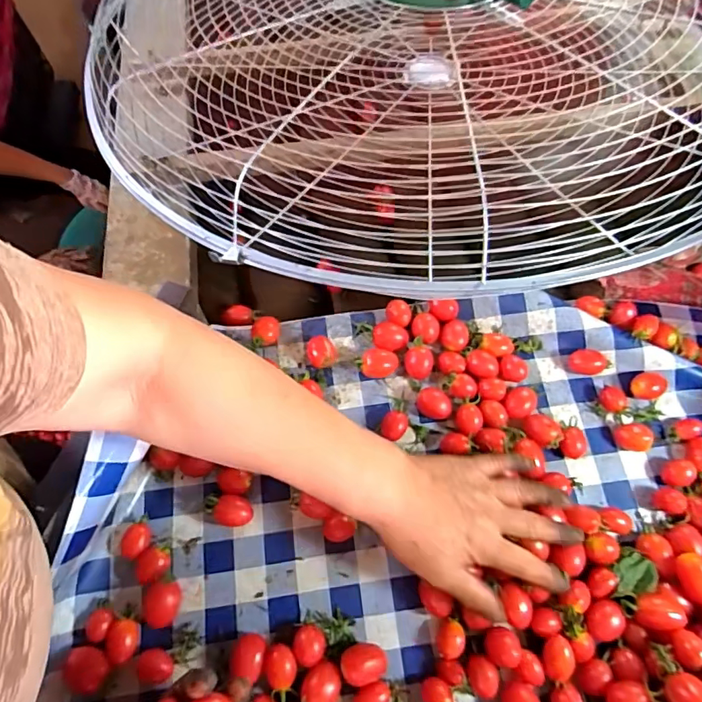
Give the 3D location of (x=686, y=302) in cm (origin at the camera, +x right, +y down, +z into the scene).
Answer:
(29.8, -4.3, 45.2)

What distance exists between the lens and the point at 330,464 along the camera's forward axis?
0.331m

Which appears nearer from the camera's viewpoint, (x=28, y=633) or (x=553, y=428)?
(x=28, y=633)

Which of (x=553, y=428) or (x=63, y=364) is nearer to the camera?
(x=63, y=364)

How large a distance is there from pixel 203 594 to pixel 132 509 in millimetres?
91

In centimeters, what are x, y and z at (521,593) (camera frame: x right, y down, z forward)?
(13.1, 18.7, 39.2)

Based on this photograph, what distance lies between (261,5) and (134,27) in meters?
0.359

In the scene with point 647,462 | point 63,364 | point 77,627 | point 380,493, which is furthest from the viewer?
point 647,462

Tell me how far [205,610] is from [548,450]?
31.8 centimetres

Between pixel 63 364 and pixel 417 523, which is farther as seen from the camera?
pixel 417 523

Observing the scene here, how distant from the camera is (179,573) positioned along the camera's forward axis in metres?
0.409

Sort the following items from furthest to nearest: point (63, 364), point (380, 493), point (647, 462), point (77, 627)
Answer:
point (647, 462)
point (77, 627)
point (380, 493)
point (63, 364)

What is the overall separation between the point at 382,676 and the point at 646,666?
0.627 feet

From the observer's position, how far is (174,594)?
0.388 m

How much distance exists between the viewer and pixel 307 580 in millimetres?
409

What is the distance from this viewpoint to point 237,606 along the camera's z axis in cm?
40.0

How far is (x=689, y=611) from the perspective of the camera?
0.389m

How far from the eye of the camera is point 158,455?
16.81 inches

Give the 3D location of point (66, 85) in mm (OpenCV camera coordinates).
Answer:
(-931, -870, 1669)

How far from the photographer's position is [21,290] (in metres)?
0.204

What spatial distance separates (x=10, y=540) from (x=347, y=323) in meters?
0.340

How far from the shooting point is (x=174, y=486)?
0.440 metres

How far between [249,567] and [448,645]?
0.541 feet
